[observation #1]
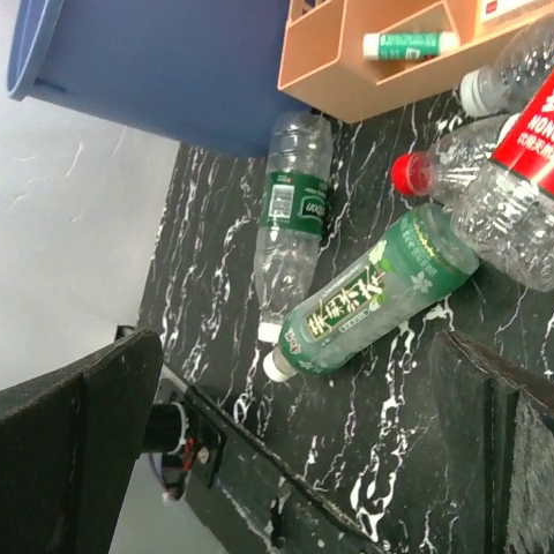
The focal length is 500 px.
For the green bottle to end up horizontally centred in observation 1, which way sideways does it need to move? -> left
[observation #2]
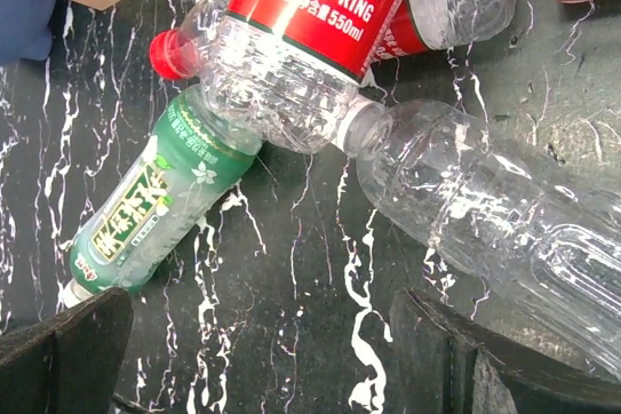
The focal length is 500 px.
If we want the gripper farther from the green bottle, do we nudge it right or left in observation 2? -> right
